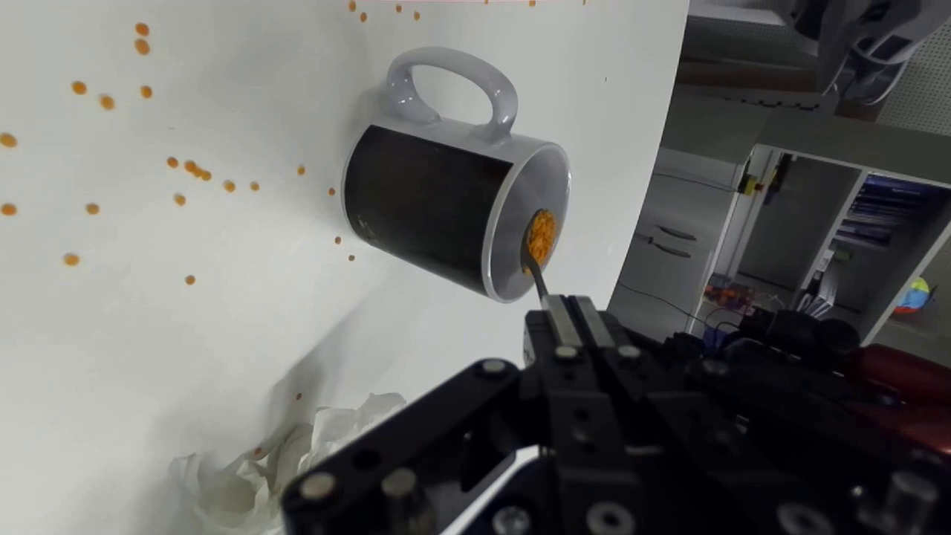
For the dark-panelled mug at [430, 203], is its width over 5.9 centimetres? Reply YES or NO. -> YES.
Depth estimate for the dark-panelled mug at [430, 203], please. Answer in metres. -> 0.245
